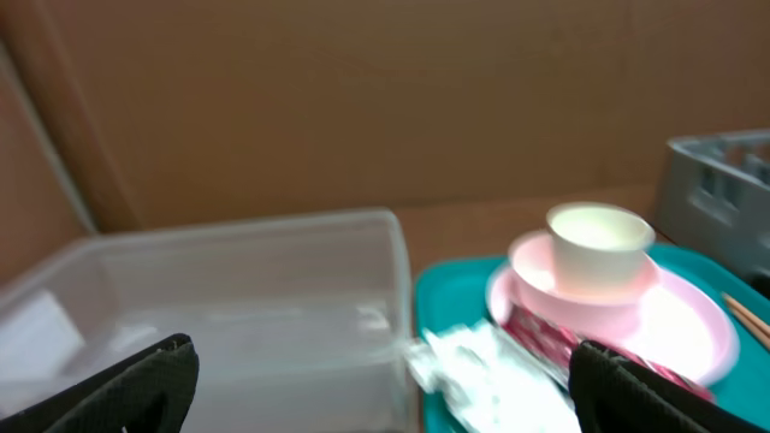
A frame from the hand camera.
Would a gripper entering from the left border of the photo reach the pink plate located at (682, 336) sooner than one entering from the right border?
=> No.
From which side should air be blown at the pink plate located at (682, 336) to move it toward the photo's middle, right or left?
=> Right.
